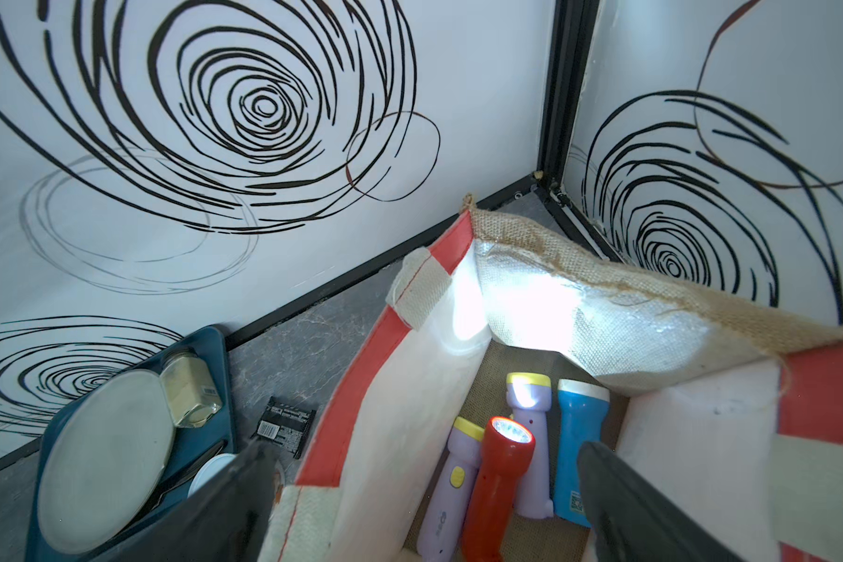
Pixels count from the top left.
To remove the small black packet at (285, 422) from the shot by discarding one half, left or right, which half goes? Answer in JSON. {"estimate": "left"}
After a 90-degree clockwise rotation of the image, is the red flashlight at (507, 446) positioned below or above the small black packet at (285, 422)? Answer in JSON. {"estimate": "below"}
